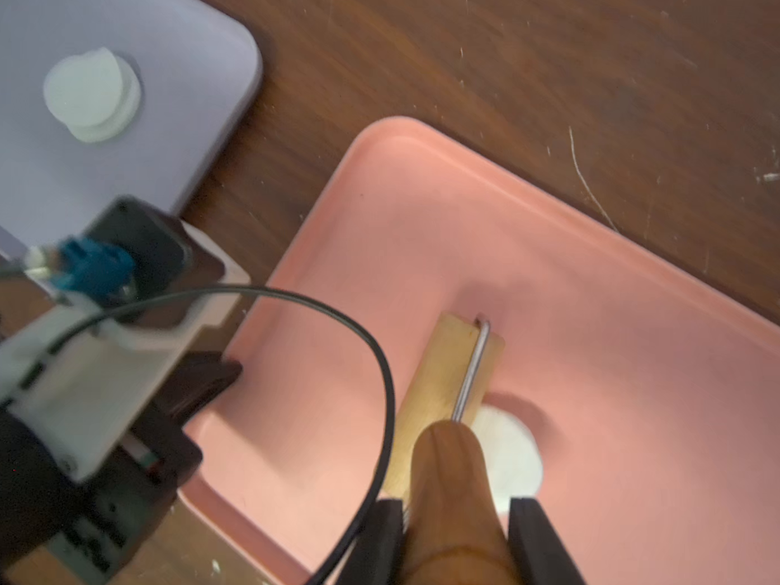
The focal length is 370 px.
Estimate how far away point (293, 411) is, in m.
0.24
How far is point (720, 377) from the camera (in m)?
0.23
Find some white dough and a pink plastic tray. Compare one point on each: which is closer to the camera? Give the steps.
White dough: pixel (93, 92), depth ≈ 27.4 cm
Pink plastic tray: pixel (748, 488), depth ≈ 22.0 cm
Comparison: 22.0 < 27.4
Closer: pink plastic tray
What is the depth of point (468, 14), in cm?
27.0
